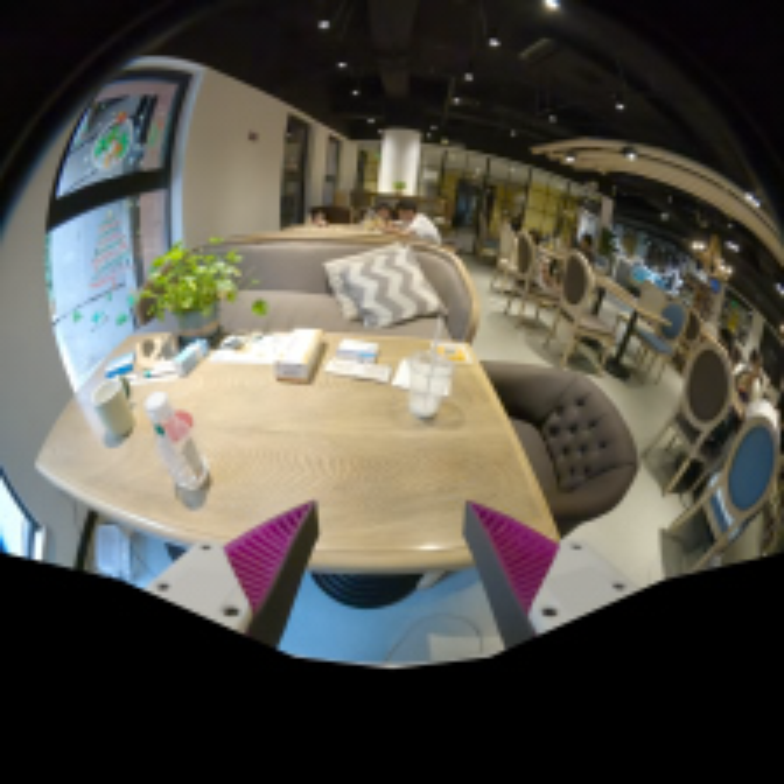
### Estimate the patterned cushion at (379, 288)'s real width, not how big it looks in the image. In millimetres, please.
About 433 mm, judging by the image.

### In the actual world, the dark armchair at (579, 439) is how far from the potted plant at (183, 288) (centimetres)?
Close to 119.5 cm.

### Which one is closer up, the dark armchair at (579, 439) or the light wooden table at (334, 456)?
Going with the light wooden table.

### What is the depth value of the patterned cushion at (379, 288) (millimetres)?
That's 1382 mm.

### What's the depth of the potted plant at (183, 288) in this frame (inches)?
I'd estimate 23.8 in.

